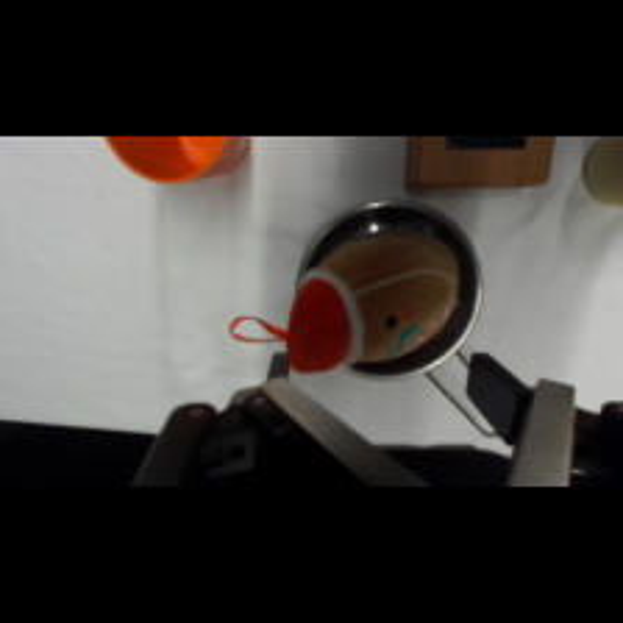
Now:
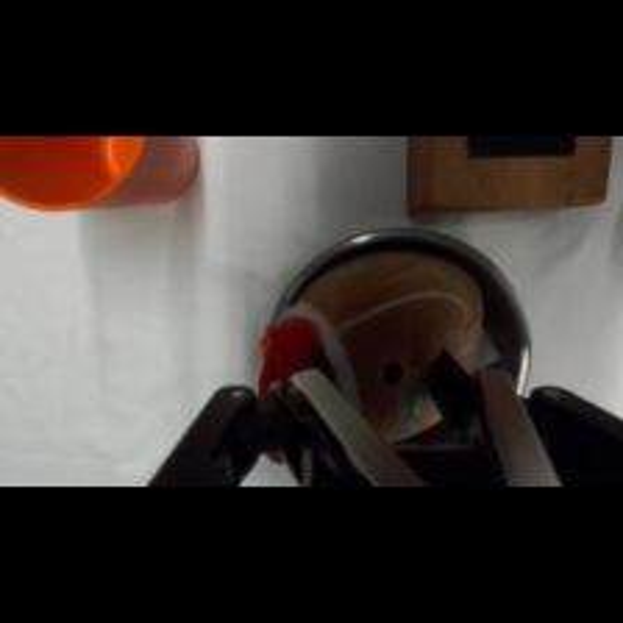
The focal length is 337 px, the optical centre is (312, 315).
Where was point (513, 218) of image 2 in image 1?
[485, 193]
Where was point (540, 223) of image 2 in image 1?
[506, 198]
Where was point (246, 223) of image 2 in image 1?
[282, 192]
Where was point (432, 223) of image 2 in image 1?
[420, 196]
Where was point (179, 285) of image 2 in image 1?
[230, 238]
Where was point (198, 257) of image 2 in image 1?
[245, 217]
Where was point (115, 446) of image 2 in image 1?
[180, 358]
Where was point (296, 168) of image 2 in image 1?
[321, 150]
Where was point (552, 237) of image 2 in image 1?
[514, 209]
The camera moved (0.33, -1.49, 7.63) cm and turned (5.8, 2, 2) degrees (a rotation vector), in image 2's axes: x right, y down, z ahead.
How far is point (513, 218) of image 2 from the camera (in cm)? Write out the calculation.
In image 1: (485, 193)
Lens distortion: small
Corrected for the turn = (485, 193) rotated by (-5.8, -2, -2) degrees = (462, 227)
Parallax in x = 462 - 513 = -51 px
Pixels from centre = 462 - 312 = 150 px
Depth = (focal length * move right - pixels from centre * move ahead) / parallax = (337 * 0.33 - 150 * 7.63) / (-51) = (111.21 - 1144.5) / (-51) = -1033.29 / (-51) = 20.3 cm
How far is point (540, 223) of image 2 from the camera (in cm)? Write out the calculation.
In image 1: (506, 198)
Lens distortion: small
Corrected for the turn = (506, 198) rotated by (-5.8, -2, -2) degrees = (482, 231)
Parallax in x = 482 - 540 = -58 px
Pixels from centre = 482 - 312 = 170 px
Depth = (focal length * move right - pixels from centre * move ahead) / parallax = (337 * 0.33 - 170 * 7.63) / (-58) = (111.21 - 1297.1) / (-58) = -1185.89 / (-58) = 20.4 cm
